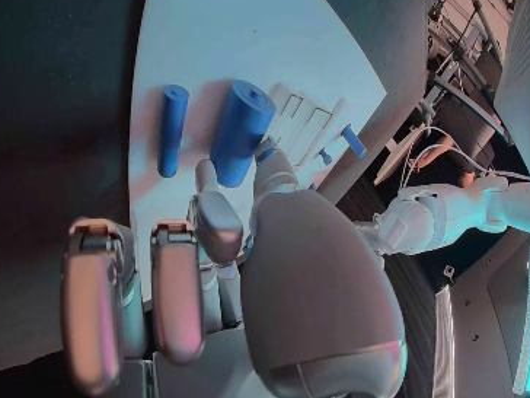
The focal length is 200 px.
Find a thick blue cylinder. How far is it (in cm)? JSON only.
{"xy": [245, 129], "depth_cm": 11.8}
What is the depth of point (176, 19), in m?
0.075
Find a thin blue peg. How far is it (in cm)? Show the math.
Pixel: (172, 129)
Opposite edges: (165, 177), (177, 84)
Span in pixels = sqrt((177 - 165)^2 + (177 - 84)^2) = 94 px
Physical span: about 5.0 cm
Depth = focal length * physical span / span in pixels = 200 * 5.0 / 94 = 10.6 cm
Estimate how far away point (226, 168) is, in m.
0.138
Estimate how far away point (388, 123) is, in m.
0.445
